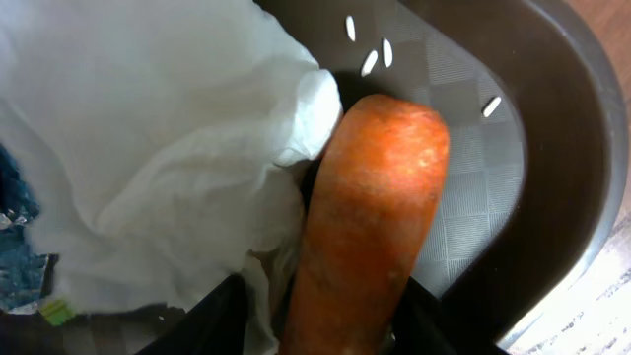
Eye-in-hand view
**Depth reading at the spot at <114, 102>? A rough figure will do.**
9 cm

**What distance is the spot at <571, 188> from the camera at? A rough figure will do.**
8 cm

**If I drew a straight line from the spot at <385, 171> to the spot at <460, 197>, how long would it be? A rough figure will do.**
3 cm

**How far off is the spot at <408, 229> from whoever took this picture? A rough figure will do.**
7 cm

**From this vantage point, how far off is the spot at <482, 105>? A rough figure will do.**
9 cm

